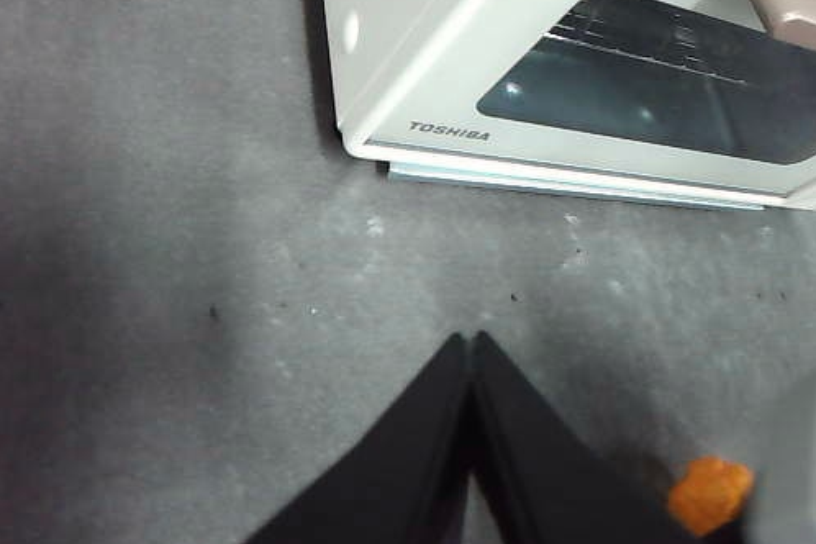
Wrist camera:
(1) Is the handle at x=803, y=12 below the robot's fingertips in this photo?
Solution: no
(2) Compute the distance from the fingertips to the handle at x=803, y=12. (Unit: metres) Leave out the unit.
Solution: 0.183
